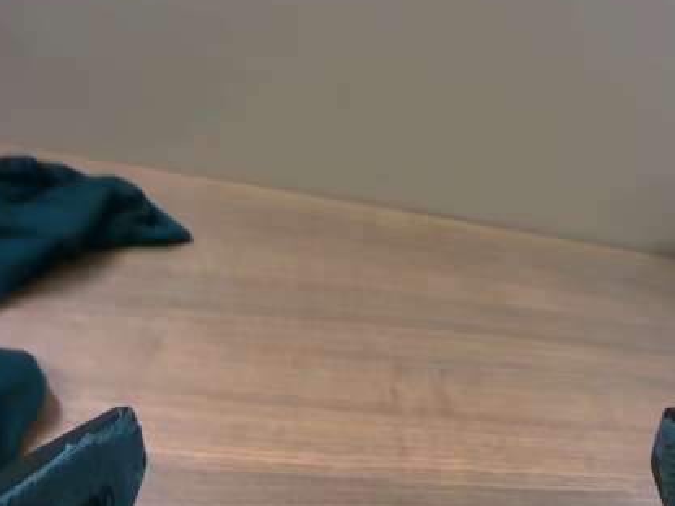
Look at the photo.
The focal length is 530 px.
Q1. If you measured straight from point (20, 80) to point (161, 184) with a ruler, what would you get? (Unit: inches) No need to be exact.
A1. 6 in

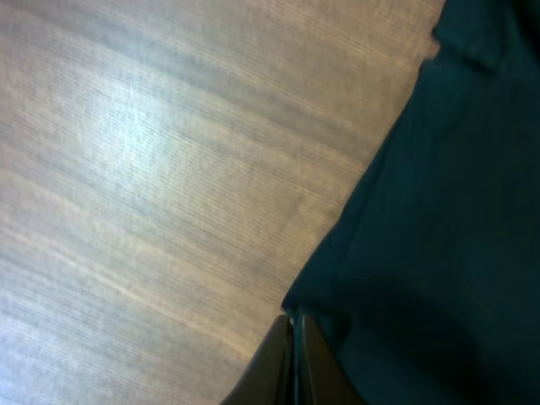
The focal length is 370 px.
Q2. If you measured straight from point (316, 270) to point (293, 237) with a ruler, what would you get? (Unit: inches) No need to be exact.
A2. 1 in

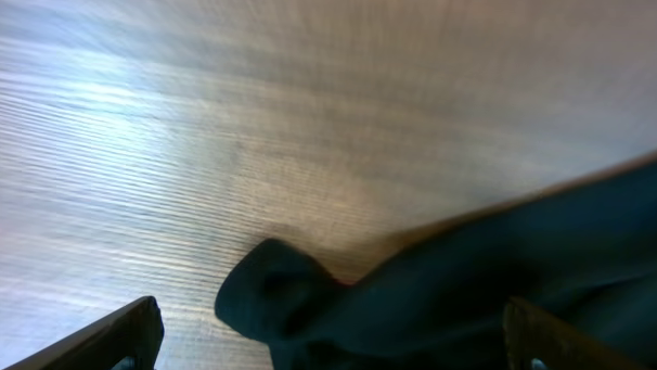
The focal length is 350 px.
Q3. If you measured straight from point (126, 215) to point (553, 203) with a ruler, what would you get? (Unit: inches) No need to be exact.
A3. 9 in

